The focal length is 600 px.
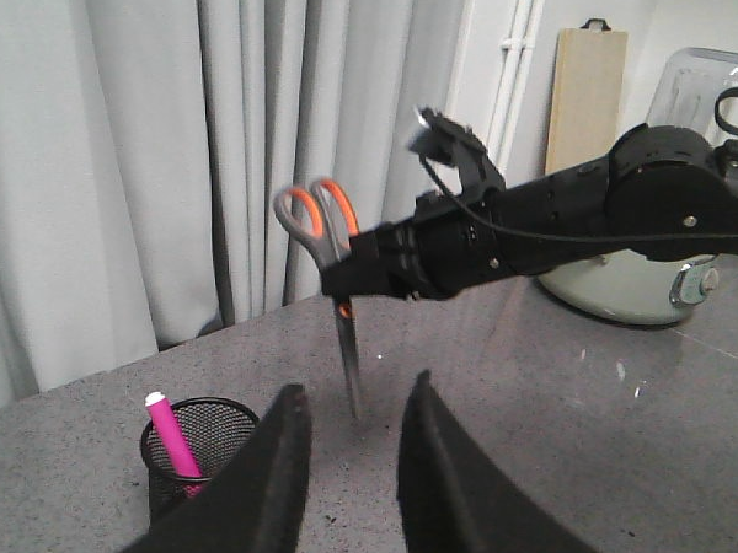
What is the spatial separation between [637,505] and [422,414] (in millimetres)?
571

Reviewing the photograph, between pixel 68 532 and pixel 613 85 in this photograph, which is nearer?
pixel 68 532

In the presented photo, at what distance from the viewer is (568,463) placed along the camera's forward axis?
2.044ft

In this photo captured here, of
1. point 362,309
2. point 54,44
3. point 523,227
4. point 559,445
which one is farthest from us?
point 362,309

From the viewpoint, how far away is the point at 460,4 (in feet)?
2.805

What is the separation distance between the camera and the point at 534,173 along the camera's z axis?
1.184 meters

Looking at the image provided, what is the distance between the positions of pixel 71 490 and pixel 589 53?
107.7cm

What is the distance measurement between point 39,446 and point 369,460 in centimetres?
30.2

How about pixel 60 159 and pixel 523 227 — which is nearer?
pixel 523 227

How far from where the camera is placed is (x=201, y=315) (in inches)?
30.36

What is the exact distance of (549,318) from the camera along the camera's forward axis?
0.882 meters

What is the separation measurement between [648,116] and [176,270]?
101.1 cm

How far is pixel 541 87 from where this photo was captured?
108.0 cm

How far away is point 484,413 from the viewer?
0.676m

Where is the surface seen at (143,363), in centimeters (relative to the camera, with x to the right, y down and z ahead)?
(-25.2, 9.7, 68.0)

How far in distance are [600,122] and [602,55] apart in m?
0.132

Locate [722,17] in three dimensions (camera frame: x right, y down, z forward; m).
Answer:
(0.681, -0.500, 1.173)

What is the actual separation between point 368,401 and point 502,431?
0.146m

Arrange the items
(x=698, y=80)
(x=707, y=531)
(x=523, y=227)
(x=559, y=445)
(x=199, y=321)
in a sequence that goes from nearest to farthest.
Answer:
(x=523, y=227) < (x=707, y=531) < (x=559, y=445) < (x=199, y=321) < (x=698, y=80)

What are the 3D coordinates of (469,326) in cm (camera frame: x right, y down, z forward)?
(13.8, 6.8, 84.0)

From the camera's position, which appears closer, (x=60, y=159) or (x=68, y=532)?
(x=68, y=532)

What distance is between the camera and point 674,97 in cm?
120.2

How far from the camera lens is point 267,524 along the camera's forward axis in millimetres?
79
